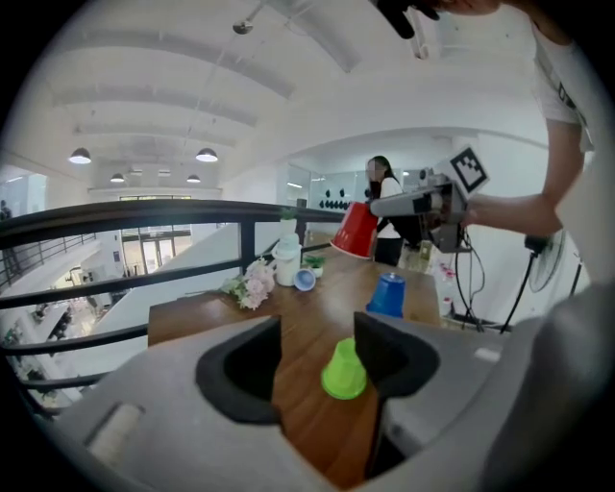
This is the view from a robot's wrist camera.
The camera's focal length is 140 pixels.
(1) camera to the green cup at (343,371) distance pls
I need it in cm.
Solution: About 15.3 centimeters
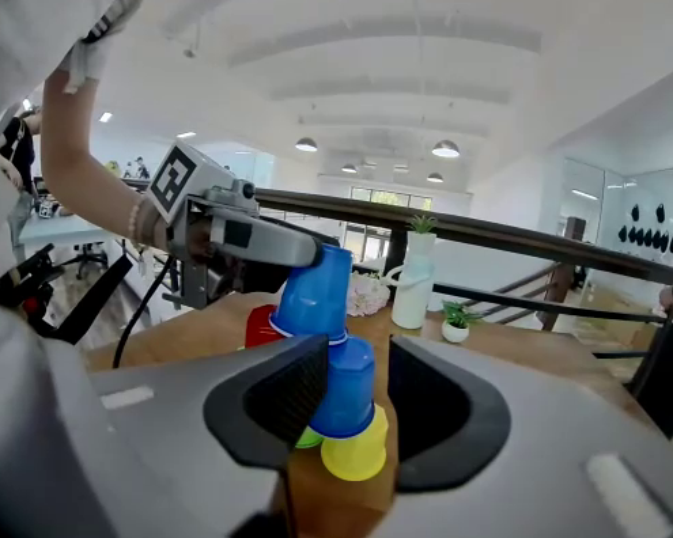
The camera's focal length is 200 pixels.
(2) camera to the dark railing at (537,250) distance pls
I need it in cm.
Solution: About 46.2 centimeters
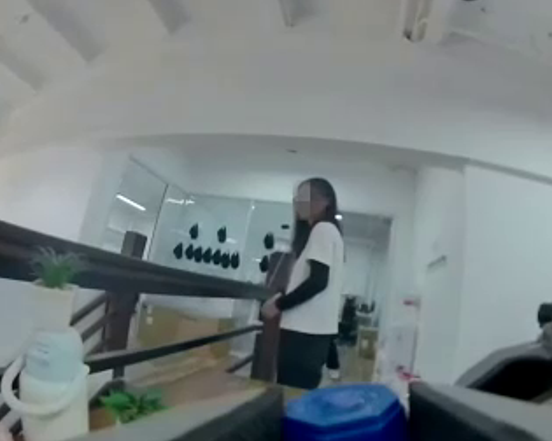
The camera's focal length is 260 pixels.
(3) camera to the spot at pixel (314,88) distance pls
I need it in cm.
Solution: About 218.1 centimeters
